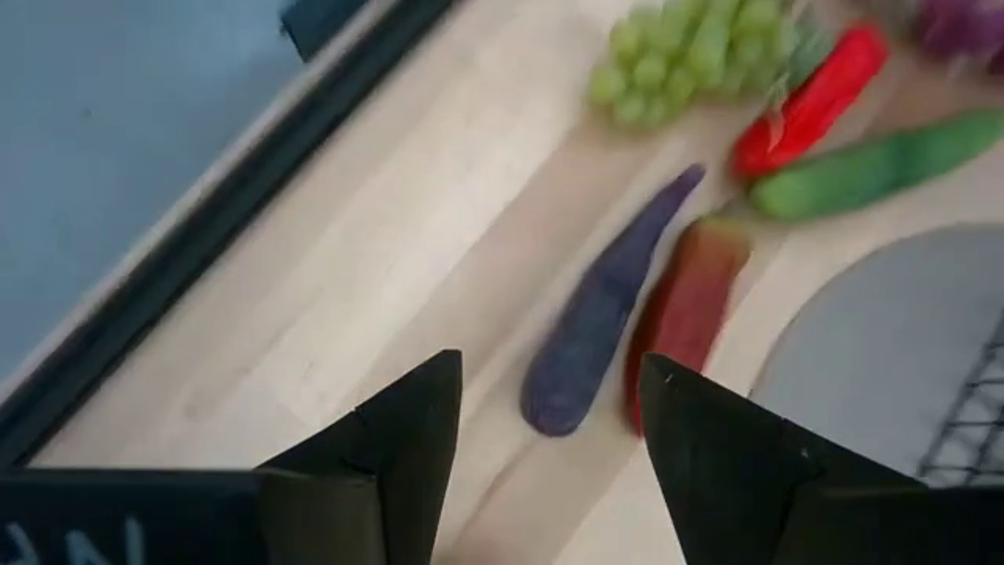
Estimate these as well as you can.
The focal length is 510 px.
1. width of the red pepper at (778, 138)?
Somewhere near 27 mm.
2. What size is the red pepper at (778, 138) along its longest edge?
I make the red pepper at (778, 138) about 111 mm.
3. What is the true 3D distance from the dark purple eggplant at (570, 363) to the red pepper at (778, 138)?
approx 172 mm
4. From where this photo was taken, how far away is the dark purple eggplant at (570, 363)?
About 246 mm from the camera.
